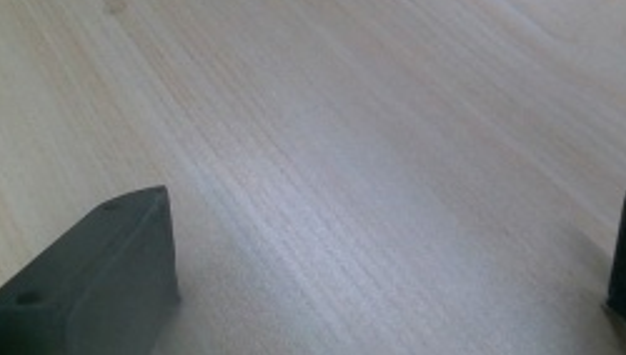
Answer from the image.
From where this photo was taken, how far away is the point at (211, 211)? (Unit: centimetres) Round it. It's 11 centimetres away.
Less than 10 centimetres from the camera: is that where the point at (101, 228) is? Yes
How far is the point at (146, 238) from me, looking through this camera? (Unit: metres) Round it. It's 0.08 metres away.
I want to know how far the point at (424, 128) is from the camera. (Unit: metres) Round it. The point at (424, 128) sits about 0.12 metres away.
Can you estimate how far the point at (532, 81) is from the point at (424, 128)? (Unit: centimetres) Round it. Looks like 3 centimetres.
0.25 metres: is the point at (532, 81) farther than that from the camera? No
